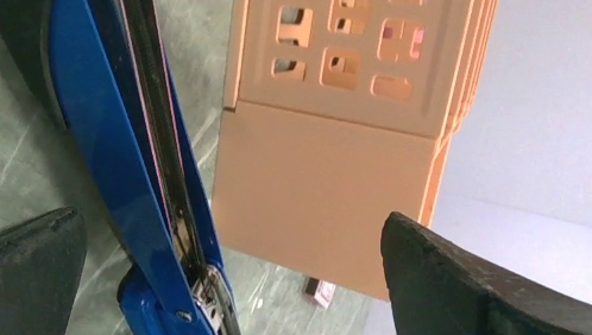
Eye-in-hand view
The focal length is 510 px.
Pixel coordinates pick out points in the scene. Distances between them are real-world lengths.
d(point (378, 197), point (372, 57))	5.3 cm
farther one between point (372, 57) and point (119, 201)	Point (372, 57)
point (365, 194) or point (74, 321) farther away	Point (365, 194)
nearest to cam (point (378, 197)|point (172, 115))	Point (172, 115)
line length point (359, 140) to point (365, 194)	2.1 cm
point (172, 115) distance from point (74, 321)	7.5 cm
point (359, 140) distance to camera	19.9 cm
